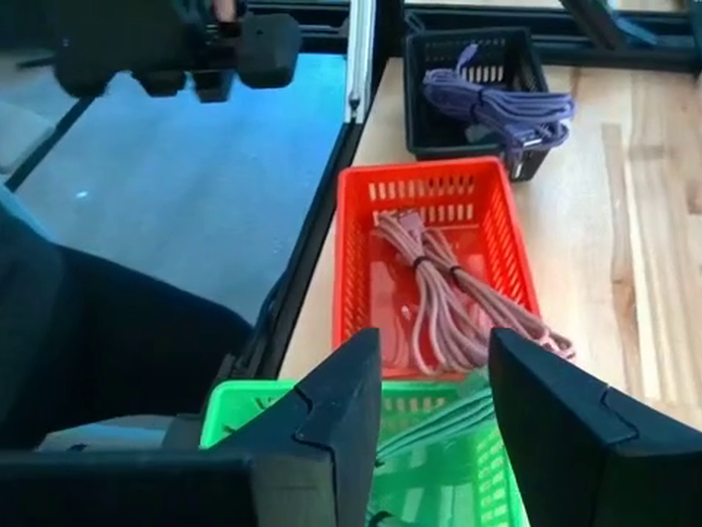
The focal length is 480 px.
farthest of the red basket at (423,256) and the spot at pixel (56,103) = spot at pixel (56,103)
